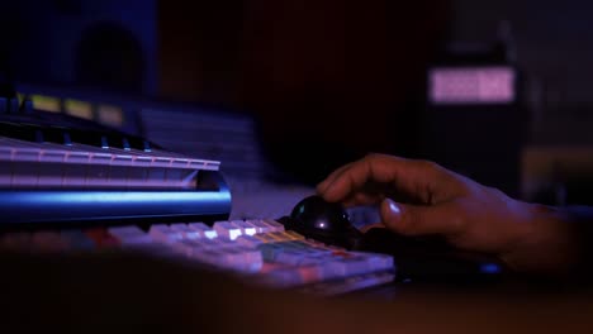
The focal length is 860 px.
Depth to the illuminated display panel @ [471, 85], please. Use metres. Round it.
1.7 m

Say the depth of the black electronic device @ [394, 244]. Use metres. Round it.
0.7 m

Can you tell me which is farther away, the surface at [90, 167] or the surface at [344, 136]?
the surface at [344, 136]

